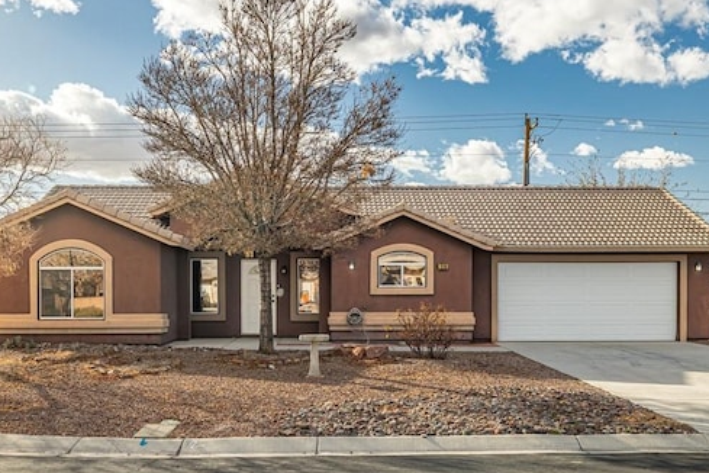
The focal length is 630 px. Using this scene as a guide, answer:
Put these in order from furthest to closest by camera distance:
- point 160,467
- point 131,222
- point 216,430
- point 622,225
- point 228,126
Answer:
point 622,225 → point 131,222 → point 228,126 → point 216,430 → point 160,467

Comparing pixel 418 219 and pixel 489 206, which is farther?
pixel 489 206

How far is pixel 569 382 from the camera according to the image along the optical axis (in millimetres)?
11367

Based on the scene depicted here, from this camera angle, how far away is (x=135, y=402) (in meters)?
9.10

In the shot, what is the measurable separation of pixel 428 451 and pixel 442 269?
33.1 feet

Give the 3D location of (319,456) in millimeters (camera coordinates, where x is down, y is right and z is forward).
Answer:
(2479, -393, 7004)

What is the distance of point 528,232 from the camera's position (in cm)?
1835

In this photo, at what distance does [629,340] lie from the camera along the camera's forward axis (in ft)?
59.0

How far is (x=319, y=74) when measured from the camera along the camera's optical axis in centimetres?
1280

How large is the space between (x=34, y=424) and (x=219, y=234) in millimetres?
6198

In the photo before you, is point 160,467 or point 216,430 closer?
point 160,467

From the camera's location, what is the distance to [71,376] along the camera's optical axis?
11.1m

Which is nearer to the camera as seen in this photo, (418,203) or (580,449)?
(580,449)

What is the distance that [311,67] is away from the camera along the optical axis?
12.8 m

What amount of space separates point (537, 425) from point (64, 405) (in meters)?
6.57

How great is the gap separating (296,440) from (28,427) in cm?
351

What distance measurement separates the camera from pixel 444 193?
21.0 m

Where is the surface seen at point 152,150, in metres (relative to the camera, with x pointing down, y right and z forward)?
(-1.79, -4.18, 12.94)

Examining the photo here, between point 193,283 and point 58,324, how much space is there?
3.79 m

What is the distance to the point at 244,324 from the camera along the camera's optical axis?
17932 millimetres

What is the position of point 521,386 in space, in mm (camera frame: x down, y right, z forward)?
(2505, 2774, 10559)

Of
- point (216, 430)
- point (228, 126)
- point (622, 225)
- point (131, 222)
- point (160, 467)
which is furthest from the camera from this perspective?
point (622, 225)

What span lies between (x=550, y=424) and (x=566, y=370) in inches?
195
